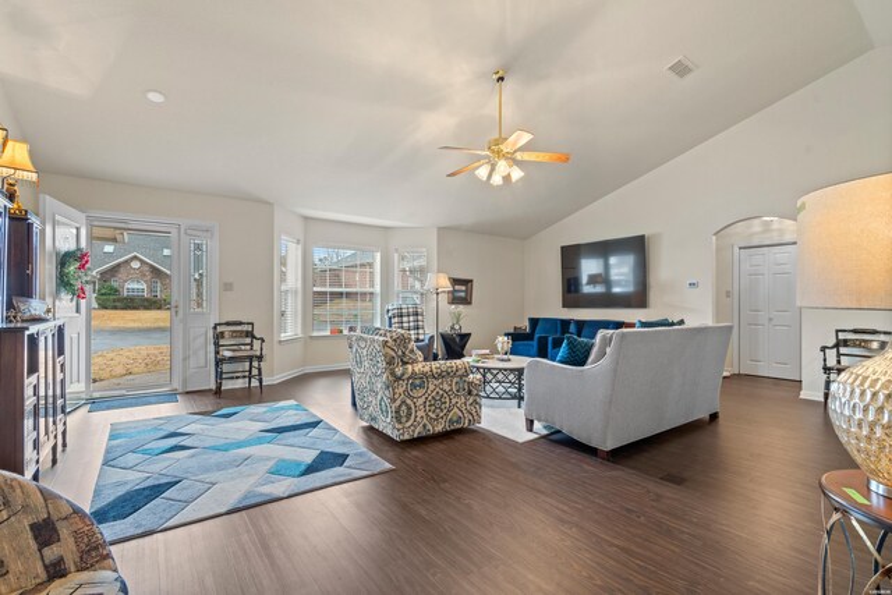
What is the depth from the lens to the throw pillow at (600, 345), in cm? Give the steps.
Edge pixels: (606, 329), (593, 365)
Real span across the view ≈ 29.3 cm
Span in the image = √((606 - 593)² + (365 - 329)²) = 38 px
Focal length ≈ 420 px
Distance = focal length × real span / span in the image = 420 × 29.3 / 38 = 323.8 cm
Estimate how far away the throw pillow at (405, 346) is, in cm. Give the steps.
Edge pixels: (391, 329), (414, 363)
Real span across the view ≈ 34.2 cm
Span in the image = √((414 - 391)² + (363 - 329)²) = 41 px
Distance = focal length × real span / span in the image = 420 × 34.2 / 41 = 350.3 cm
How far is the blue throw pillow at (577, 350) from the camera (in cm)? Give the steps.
Edge pixels: (579, 337), (570, 366)
Real span across the view ≈ 24.9 cm
Span in the image = √((579 - 570)² + (366 - 337)²) = 30 px
Distance = focal length × real span / span in the image = 420 × 24.9 / 30 = 348.6 cm
